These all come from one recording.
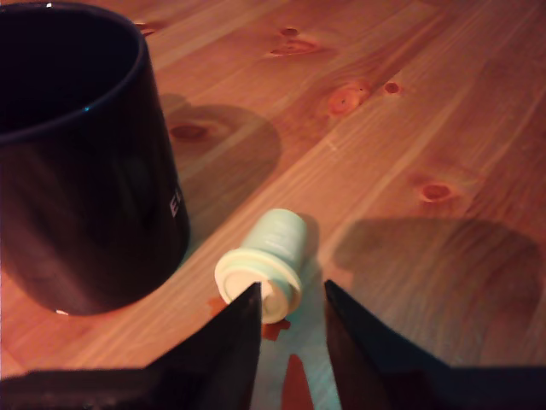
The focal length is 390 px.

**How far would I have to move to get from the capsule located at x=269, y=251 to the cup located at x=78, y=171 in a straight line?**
6.9 cm.

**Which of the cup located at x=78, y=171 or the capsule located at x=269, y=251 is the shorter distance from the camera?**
The cup.

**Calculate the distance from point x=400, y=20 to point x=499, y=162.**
18.4 cm.

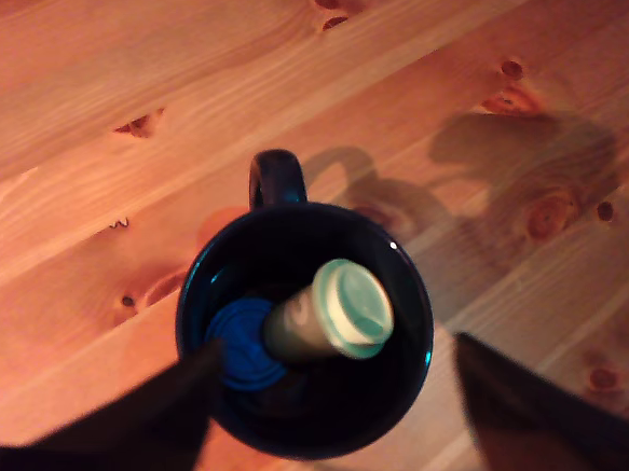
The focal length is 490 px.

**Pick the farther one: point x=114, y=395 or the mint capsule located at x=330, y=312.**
Point x=114, y=395.

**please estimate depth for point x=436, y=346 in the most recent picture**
25.7 cm.

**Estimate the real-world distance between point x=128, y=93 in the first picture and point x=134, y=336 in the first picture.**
10.0 cm.

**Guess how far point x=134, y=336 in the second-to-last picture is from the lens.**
16.1 cm.

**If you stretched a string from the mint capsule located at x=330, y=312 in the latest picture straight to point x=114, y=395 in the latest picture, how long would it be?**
12.2 cm.

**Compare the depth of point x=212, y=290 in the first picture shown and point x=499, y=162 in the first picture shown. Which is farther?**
Point x=499, y=162 in the first picture shown.

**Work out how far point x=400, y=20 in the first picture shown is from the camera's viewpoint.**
35.0 cm.

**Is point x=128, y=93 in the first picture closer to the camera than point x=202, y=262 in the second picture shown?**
Yes.

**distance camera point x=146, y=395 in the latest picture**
9.8 cm.

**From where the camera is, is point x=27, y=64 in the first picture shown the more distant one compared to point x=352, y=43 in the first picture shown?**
No.

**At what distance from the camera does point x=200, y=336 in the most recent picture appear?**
16.6 cm.

